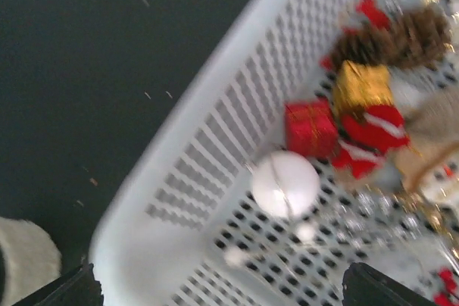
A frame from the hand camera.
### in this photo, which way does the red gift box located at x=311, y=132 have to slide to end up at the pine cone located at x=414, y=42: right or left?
right

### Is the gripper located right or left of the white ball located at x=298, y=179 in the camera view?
left

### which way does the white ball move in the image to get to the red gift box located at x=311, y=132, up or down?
up

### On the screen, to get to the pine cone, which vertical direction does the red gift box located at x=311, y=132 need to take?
up

